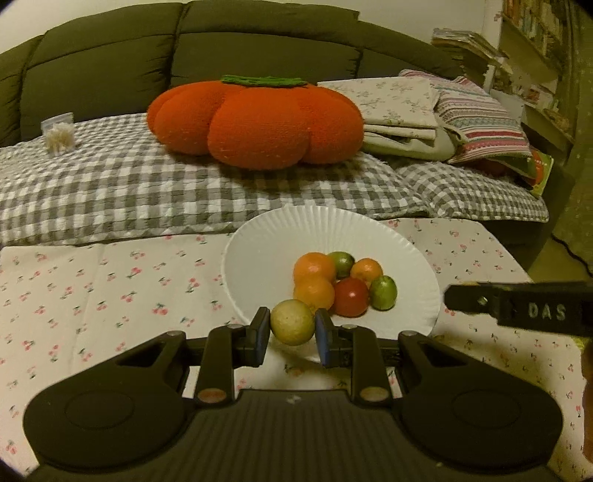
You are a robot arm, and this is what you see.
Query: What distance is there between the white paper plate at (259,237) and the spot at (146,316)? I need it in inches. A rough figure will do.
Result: 6
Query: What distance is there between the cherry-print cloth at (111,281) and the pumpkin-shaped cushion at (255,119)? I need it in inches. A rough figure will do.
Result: 10
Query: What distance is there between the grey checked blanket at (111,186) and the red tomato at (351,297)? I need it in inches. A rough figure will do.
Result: 12
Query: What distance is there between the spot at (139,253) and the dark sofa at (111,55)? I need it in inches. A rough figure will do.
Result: 29
